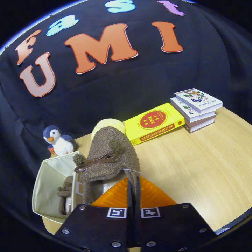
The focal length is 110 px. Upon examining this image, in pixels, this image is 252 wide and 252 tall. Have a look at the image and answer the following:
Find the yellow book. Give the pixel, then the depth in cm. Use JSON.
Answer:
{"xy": [155, 122], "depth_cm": 49.2}

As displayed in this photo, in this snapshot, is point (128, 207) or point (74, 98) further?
point (74, 98)

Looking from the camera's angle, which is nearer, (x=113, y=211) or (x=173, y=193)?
(x=113, y=211)

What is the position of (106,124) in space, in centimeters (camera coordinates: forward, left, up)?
(48.1, 8.4, 1.0)

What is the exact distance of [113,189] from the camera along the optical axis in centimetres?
10.4

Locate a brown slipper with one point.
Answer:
(111, 157)

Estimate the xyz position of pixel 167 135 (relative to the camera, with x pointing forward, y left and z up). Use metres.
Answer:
(0.478, -0.179, -0.046)

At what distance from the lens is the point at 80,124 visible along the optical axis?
767 mm

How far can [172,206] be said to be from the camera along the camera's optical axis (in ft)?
0.20

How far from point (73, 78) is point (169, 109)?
1.829 feet

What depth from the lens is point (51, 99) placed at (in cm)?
62.5

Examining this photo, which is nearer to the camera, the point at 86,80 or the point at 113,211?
the point at 113,211

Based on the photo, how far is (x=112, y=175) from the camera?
0.13 m

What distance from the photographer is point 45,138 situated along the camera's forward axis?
46.4 centimetres

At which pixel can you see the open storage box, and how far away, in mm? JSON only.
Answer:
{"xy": [49, 182], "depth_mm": 301}

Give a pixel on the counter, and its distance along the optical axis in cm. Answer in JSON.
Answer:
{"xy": [208, 164], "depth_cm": 28.9}

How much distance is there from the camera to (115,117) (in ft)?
2.44

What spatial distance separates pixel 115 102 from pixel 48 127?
416 mm

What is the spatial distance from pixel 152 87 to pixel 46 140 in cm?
67.6

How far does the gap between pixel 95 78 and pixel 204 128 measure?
625 millimetres

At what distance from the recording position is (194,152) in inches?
14.01
